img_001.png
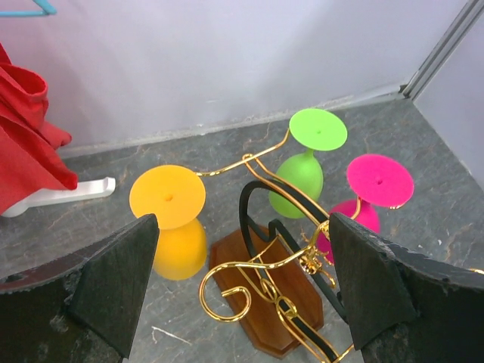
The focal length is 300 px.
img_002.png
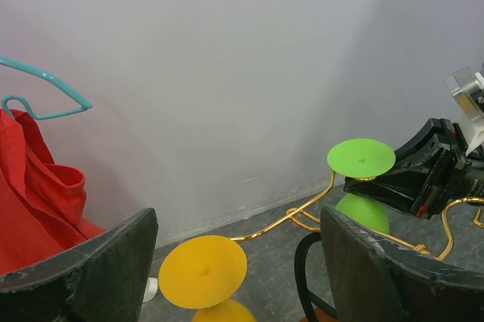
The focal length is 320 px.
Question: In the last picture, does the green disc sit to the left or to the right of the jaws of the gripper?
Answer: right

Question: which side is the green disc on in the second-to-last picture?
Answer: right

